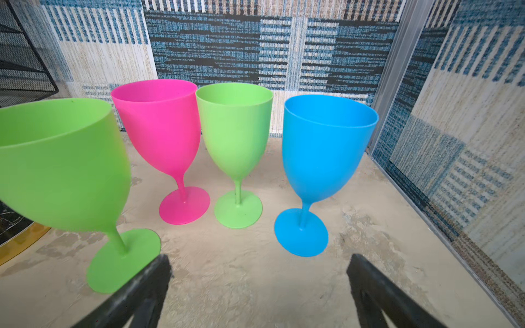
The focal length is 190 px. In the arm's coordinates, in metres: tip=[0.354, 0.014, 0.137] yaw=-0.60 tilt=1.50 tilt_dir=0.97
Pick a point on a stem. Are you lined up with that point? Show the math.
Stem: pixel (305, 212)
Spot straight below the gripper: below the picture
Gap right in the picture: about 0.065 m
Gap up in the picture: about 0.119 m
Picture right, in the arm's axes = (cos(yaw), sin(yaw)) = (cos(-0.60), sin(-0.60)) = (0.825, -0.565)
Picture up, in the arm's axes = (-sin(yaw), cos(yaw)) = (0.565, 0.825)
Move = gap right * picture right + gap up * picture up = 0.065 * (0.825, -0.565) + 0.119 * (0.565, 0.825) = (0.121, 0.061) m
Goal = tip + move = (0.354, 0.014) + (0.121, 0.061) = (0.475, 0.075) m
Distance to move = sqrt(0.121^2 + 0.061^2) = 0.136 m
Lined up (within 0.02 m)? 0.136 >= 0.02, so no
